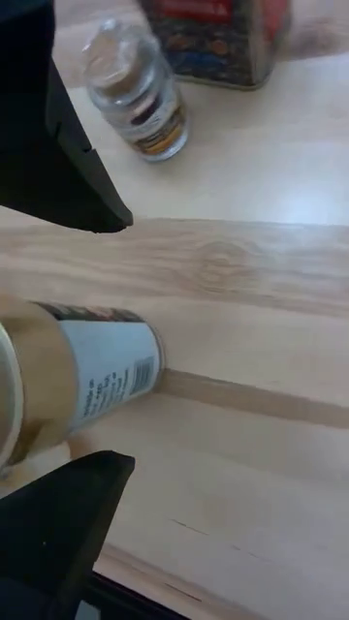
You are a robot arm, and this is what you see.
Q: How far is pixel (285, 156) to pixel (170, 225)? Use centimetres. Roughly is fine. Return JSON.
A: {"estimate_cm": 8}
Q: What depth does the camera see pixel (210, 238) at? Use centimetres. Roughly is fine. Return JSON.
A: {"estimate_cm": 19}
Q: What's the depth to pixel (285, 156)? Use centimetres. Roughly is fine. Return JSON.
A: {"estimate_cm": 18}
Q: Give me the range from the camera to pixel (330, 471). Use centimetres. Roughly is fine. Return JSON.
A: {"estimate_cm": 17}
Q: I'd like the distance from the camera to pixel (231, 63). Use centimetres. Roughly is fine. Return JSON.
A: {"estimate_cm": 17}
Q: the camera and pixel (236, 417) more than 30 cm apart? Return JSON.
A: {"estimate": false}
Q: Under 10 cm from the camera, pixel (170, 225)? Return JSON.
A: {"estimate": false}
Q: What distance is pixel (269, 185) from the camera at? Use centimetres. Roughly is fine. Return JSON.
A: {"estimate_cm": 18}
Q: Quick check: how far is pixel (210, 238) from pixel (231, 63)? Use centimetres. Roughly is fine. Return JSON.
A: {"estimate_cm": 9}
